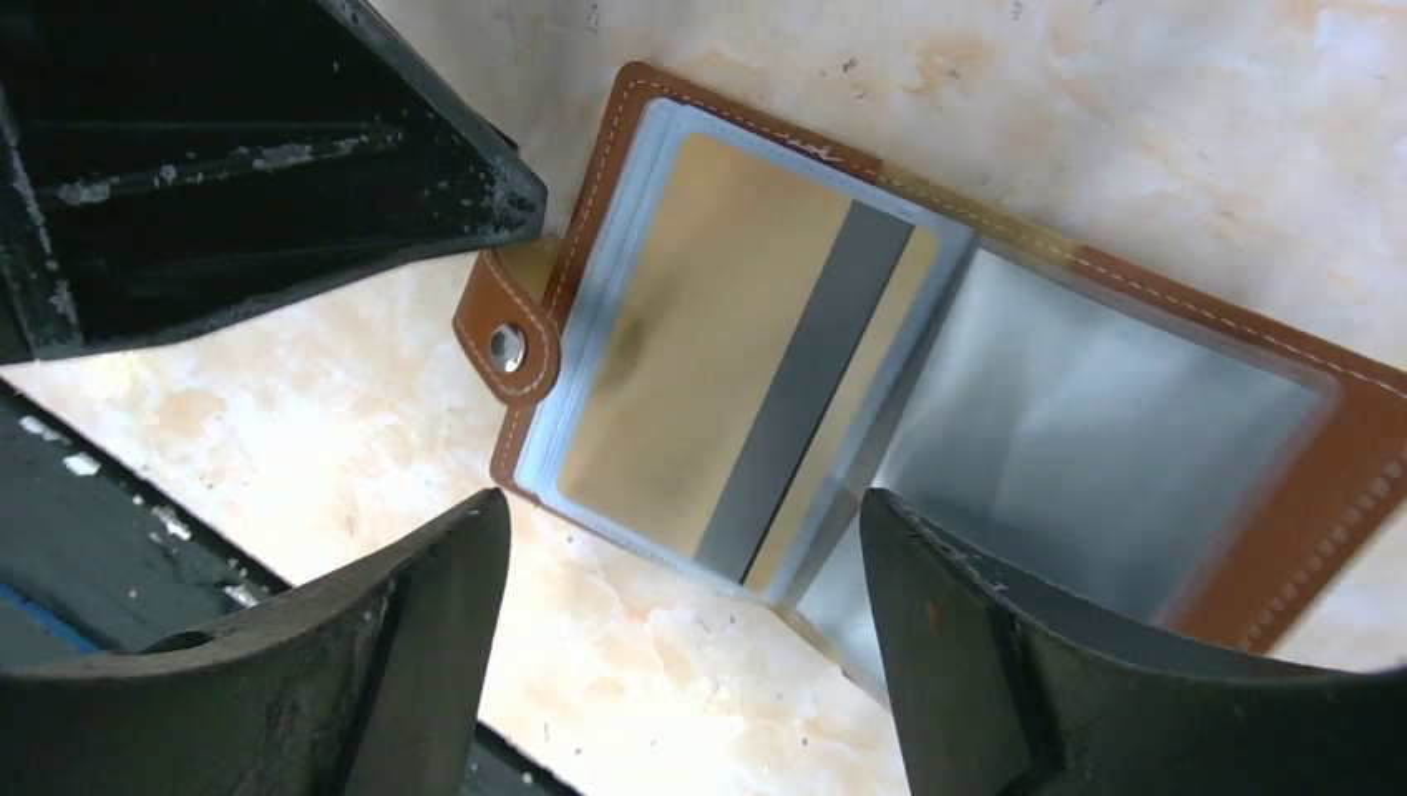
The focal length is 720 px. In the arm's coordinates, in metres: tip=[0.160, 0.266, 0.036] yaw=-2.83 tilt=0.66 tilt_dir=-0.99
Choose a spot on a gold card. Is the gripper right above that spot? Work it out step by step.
Gold card: pixel (697, 334)
Going straight down, the gripper lands at: (696, 482)
Gap right in the picture ≈ 0.000 m
Gap up in the picture ≈ 0.033 m
Picture right, in the arm's axes = (cos(yaw), sin(yaw)) = (cos(-2.83), sin(-2.83)) = (-0.952, -0.307)
Picture up, in the arm's axes = (-sin(yaw), cos(yaw)) = (0.307, -0.952)
Move = gap right × picture right + gap up × picture up = 0.000 × (-0.952, -0.307) + 0.033 × (0.307, -0.952) = (0.010, -0.031) m
New position = tip + move = (0.160, 0.266) + (0.010, -0.031) = (0.170, 0.235) m
Length of the move = √(0.010² + (-0.031)²) = 0.033 m
Lined up (within 0.02 m)? 0.033 ≥ 0.02, so no
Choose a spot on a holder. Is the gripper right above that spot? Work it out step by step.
Holder: pixel (1311, 499)
Going straight down, the gripper lands at: (696, 482)
Gap right in the picture ≈ 0.109 m
Gap up in the picture ≈ 0.011 m (measured parallel to the ground, though from here the point appears below the landing spot)
Picture right, in the arm's axes = (cos(yaw), sin(yaw)) = (cos(-2.83), sin(-2.83)) = (-0.952, -0.307)
Picture up, in the arm's axes = (-sin(yaw), cos(yaw)) = (0.307, -0.952)
Move = gap right × picture right + gap up × picture up = 0.109 × (-0.952, -0.307) + 0.011 × (0.307, -0.952) = (-0.100, -0.044) m
New position = tip + move = (0.160, 0.266) + (-0.100, -0.044) = (0.060, 0.222) m
Length of the move = √((-0.100)² + (-0.044)²) = 0.109 m
Lined up (within 0.02 m)? 0.109 ≥ 0.02, so no
